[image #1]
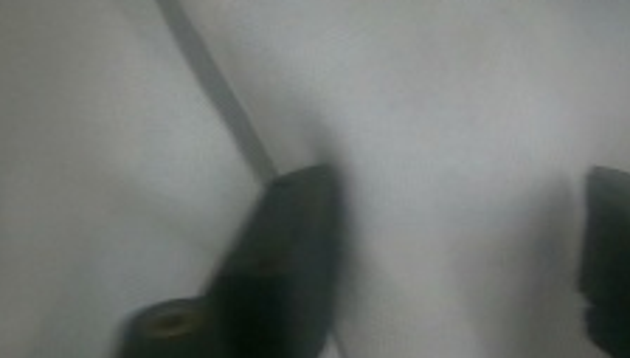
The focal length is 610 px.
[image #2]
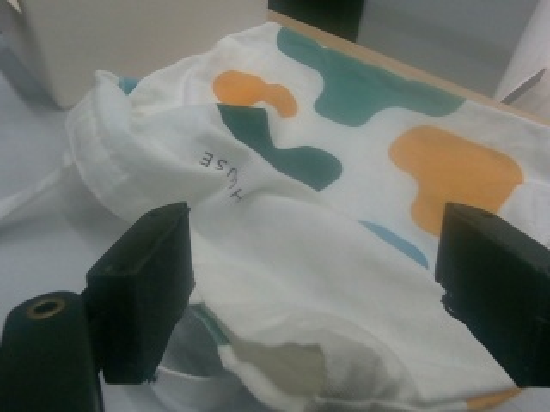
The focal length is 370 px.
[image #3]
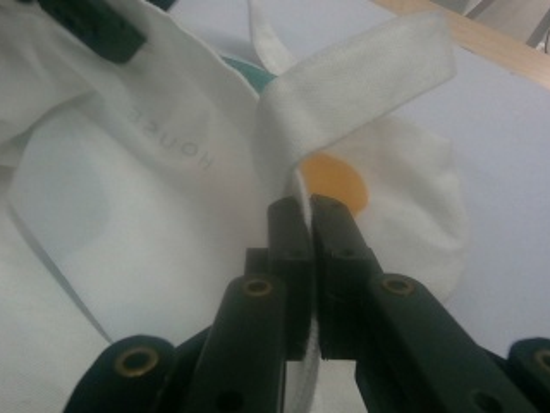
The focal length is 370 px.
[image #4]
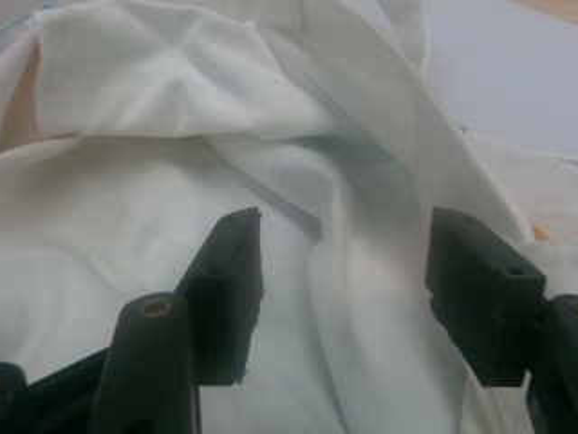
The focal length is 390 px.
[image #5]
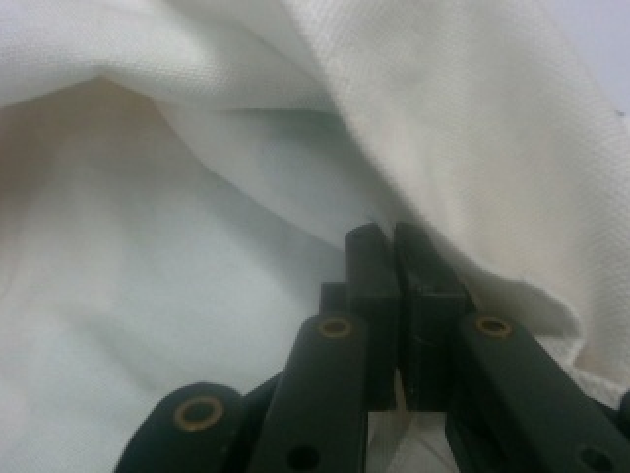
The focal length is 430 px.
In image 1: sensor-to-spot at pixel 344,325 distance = 4.7 inches
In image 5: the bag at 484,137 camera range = 3.9 inches
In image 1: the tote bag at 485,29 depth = 4.5 inches
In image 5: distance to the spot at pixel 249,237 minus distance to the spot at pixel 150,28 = 1.2 inches
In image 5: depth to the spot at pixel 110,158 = 5.5 inches
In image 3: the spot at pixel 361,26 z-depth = 14.1 inches
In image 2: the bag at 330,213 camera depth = 9.1 inches
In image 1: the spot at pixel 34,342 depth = 4.8 inches
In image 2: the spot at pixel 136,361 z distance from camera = 2.7 inches
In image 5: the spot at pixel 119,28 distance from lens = 3.8 inches
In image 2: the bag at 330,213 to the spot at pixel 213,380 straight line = 4.6 inches
